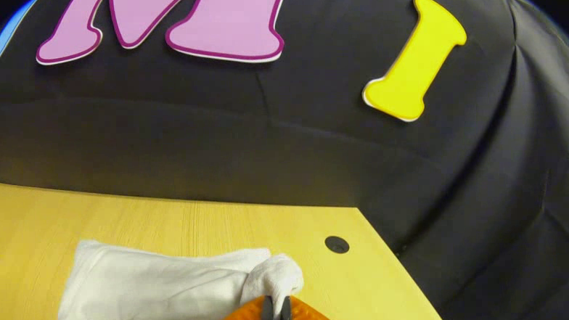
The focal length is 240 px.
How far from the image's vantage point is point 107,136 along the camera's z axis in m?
0.288

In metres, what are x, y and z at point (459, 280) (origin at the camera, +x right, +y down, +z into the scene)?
(0.508, 0.356, 0.432)

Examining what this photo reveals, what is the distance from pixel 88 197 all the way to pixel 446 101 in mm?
778

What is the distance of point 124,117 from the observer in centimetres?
27.9

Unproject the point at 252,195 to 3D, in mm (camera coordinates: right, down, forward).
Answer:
(-63, 80, 455)

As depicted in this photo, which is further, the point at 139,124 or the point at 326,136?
the point at 326,136

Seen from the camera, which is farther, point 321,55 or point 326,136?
point 326,136

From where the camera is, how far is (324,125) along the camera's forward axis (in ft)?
1.206

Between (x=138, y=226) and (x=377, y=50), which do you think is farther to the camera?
(x=138, y=226)

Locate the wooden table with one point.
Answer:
(191, 220)

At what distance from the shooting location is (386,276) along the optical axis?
36.4 cm

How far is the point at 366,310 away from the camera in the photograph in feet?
0.915

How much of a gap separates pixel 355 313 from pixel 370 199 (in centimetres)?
31.5

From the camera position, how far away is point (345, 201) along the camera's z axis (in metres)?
0.522

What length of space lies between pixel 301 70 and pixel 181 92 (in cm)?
16.4

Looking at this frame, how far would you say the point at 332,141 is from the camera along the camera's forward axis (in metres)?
0.393

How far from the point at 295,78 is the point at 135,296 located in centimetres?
36.3

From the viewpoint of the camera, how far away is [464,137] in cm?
44.5

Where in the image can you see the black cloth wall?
(264, 140)
